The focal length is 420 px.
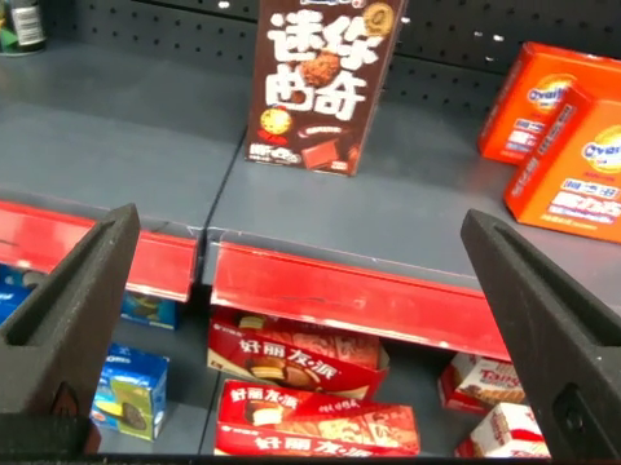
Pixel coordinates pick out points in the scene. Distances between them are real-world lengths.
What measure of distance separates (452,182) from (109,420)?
1.557 feet

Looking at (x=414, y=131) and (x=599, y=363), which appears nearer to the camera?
(x=599, y=363)

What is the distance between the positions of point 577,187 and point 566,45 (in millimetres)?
209

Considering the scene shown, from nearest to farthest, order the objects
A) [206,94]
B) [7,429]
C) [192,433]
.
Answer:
1. [7,429]
2. [206,94]
3. [192,433]

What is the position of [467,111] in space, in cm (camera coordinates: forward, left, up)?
(47.3, -16.9, 13.1)

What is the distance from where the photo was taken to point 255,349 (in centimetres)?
56.8

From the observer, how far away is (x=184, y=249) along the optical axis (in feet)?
0.807

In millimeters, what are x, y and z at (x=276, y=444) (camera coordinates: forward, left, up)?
(459, 38, -233)

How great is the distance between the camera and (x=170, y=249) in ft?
0.806

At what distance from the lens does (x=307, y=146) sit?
1.019 ft

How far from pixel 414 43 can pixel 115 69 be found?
302 millimetres

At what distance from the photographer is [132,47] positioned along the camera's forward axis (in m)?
0.447

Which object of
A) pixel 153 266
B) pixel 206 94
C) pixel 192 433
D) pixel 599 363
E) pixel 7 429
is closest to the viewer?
pixel 7 429

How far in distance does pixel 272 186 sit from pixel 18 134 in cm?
18.7

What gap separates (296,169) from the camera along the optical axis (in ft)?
1.052

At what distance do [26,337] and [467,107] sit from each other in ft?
1.571

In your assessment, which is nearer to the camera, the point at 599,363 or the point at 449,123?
the point at 599,363

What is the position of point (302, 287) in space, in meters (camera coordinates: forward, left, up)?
(0.256, 0.006, -0.033)

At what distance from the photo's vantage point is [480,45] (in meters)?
0.435

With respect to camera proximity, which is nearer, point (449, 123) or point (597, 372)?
point (597, 372)

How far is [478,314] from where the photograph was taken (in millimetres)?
261

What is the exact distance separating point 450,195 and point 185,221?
20.2 cm

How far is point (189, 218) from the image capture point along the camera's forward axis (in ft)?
0.826
